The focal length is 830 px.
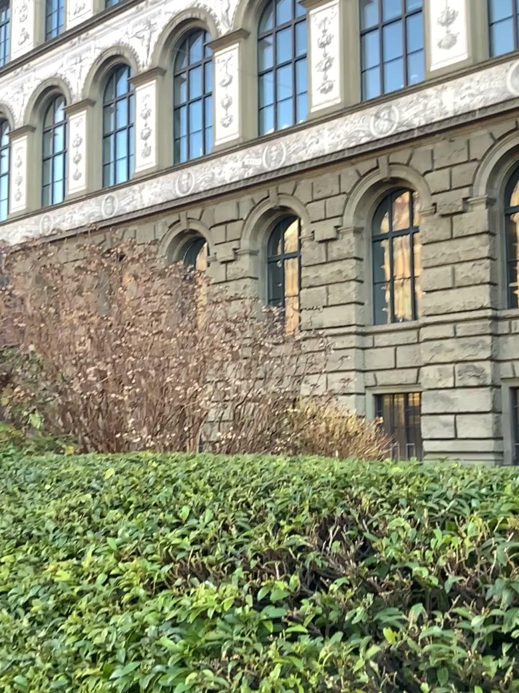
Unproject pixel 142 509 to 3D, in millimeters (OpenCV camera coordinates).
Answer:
(-546, 763, 3901)

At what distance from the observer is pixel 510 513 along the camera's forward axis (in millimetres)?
2973

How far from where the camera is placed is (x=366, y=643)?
2.43 meters

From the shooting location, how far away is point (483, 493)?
3218 mm

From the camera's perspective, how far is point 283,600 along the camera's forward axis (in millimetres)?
2833

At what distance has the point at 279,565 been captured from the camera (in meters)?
3.06

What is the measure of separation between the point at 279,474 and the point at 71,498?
1044 mm

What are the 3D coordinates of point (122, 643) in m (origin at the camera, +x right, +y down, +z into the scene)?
(-0.47, 1.02, 2.88)

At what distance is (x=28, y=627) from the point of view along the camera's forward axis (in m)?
3.22

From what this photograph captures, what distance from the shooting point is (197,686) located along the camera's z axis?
2.50 meters

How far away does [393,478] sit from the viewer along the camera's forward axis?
12.1ft

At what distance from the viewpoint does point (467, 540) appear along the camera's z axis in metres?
2.76

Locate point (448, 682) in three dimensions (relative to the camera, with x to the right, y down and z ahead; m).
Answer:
(0.49, 0.88, 2.17)
